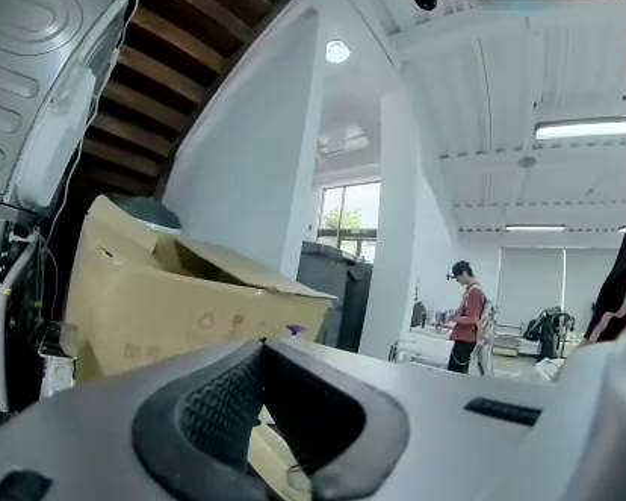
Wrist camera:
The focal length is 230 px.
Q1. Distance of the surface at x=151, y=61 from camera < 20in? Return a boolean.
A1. False

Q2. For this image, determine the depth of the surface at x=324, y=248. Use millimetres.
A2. Somewhere near 1137mm.

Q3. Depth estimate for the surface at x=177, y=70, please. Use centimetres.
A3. 109.4cm.

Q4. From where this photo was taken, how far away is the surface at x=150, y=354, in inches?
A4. The surface at x=150, y=354 sits about 11.1in away.

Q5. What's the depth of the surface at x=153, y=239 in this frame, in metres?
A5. Roughly 0.666m.

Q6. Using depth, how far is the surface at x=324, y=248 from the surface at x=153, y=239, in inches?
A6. About 30.2in.

